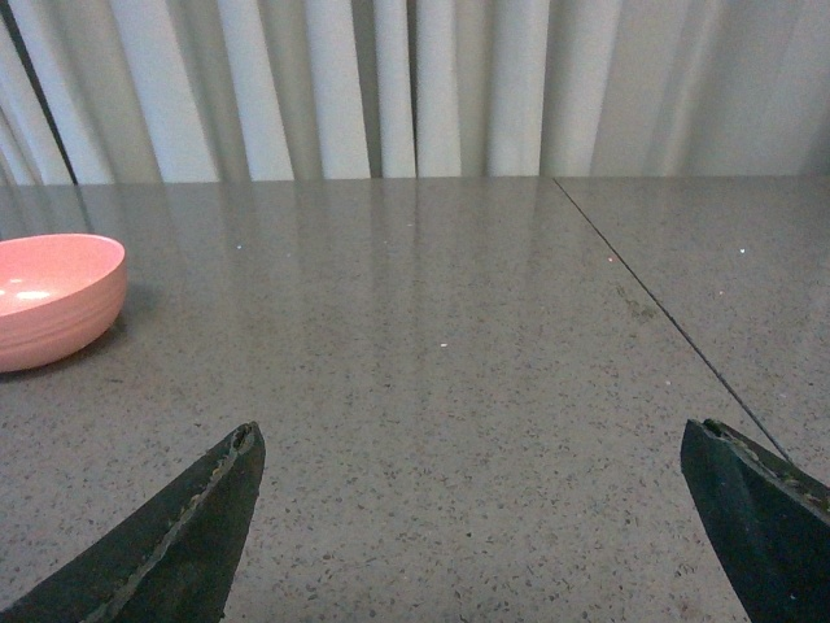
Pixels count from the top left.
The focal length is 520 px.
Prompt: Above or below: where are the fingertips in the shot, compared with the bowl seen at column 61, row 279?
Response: Below.

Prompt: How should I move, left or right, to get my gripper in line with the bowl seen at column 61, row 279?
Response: Left.

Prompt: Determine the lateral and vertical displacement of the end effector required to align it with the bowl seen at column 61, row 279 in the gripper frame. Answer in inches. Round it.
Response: Left: 11 in, down: 4 in.

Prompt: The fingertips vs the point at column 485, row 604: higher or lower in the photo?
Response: Higher.

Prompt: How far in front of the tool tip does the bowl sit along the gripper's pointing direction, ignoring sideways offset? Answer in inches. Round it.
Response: 11 in.

